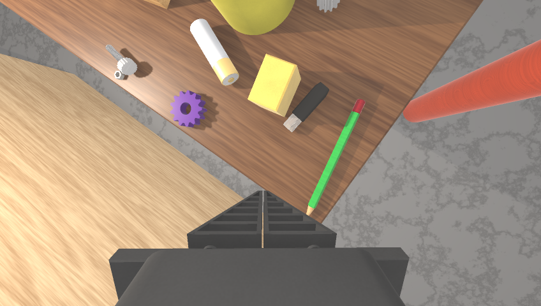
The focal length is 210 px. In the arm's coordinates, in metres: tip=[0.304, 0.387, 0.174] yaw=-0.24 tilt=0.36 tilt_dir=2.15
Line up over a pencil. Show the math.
Pencil: at (335, 155)
Spot straight below the gripper: (287, 172)
Error right in the picture ≈ 0.049 m
Error up in the picture ≈ 0.020 m
Picture right, in the arm's axes = (cos(yaw), sin(yaw)) = (cos(-0.24), sin(-0.24)) = (0.971, -0.238)
Picture up, in the arm's axes = (-sin(yaw), cos(yaw)) = (0.238, 0.971)
Move = error right × picture right + error up × picture up = 0.049 × (0.971, -0.238) + 0.020 × (0.238, 0.971) = (0.052, 0.008) m
New position = tip + move = (0.304, 0.387) + (0.052, 0.008) = (0.356, 0.395) m
Distance to move = √(0.052² + 0.008²) = 0.053 m
Lined up before the move (within 0.02 m)? 0.053 ≥ 0.02, so no
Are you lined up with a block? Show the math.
Block: at (275, 85)
Spot straight below the gripper: (287, 172)
Error right in the picture ≈ -0.005 m
Error up in the picture ≈ 0.081 m
Picture right, in the arm's axes = (cos(yaw), sin(yaw)) = (cos(-0.24), sin(-0.24)) = (0.971, -0.238)
Picture up, in the arm's axes = (-sin(yaw), cos(yaw)) = (0.238, 0.971)
Move = error right × picture right + error up × picture up = -0.005 × (0.971, -0.238) + 0.081 × (0.238, 0.971) = (0.014, 0.080) m
New position = tip + move = (0.304, 0.387) + (0.014, 0.080) = (0.318, 0.467) m
Distance to move = √(0.014² + 0.080²) = 0.081 m
Lined up (within 0.02 m)? 0.081 ≥ 0.02, so no
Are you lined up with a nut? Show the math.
Nut: at (118, 76)
Spot straight below the gripper: (287, 172)
Error right in the picture ≈ -0.219 m
Error up in the picture ≈ 0.113 m
Picture right, in the arm's axes = (cos(yaw), sin(yaw)) = (cos(-0.24), sin(-0.24)) = (0.971, -0.238)
Picture up, in the arm's axes = (-sin(yaw), cos(yaw)) = (0.238, 0.971)
Move = error right × picture right + error up × picture up = -0.219 × (0.971, -0.238) + 0.113 × (0.238, 0.971) = (-0.186, 0.162) m
New position = tip + move = (0.304, 0.387) + (-0.186, 0.162) = (0.118, 0.549) m
Distance to move = √((-0.186)² + 0.162²) = 0.247 m
Lined up (within 0.02 m)? 0.247 ≥ 0.02, so no
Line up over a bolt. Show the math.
Bolt: at (123, 63)
Spot straight below the gripper: (287, 172)
Error right in the picture ≈ -0.193 m
Error up in the picture ≈ 0.122 m
Picture right, in the arm's axes = (cos(yaw), sin(yaw)) = (cos(-0.24), sin(-0.24)) = (0.971, -0.238)
Picture up, in the arm's axes = (-sin(yaw), cos(yaw)) = (0.238, 0.971)
Move = error right × picture right + error up × picture up = -0.193 × (0.971, -0.238) + 0.122 × (0.238, 0.971) = (-0.158, 0.164) m
New position = tip + move = (0.304, 0.387) + (-0.158, 0.164) = (0.146, 0.551) m
Distance to move = √((-0.158)² + 0.164²) = 0.228 m
Lined up before the move (within 0.02 m)? 0.228 ≥ 0.02, so no
